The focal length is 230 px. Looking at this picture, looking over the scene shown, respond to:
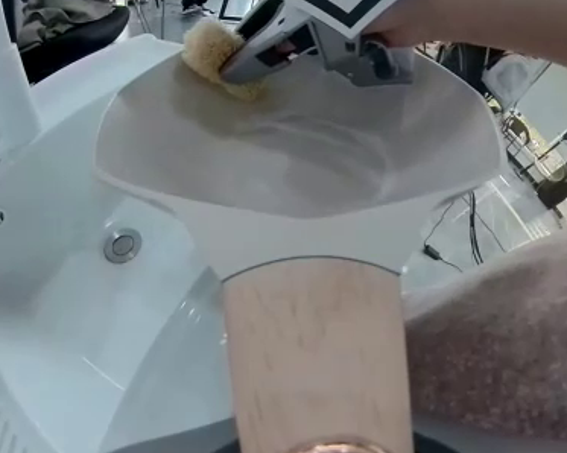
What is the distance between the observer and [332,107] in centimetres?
23.8

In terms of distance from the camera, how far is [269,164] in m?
0.217

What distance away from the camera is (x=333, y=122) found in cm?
23.8

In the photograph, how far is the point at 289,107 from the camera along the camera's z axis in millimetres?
253

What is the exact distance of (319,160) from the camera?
21.7 cm

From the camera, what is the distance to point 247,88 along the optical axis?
0.254 m
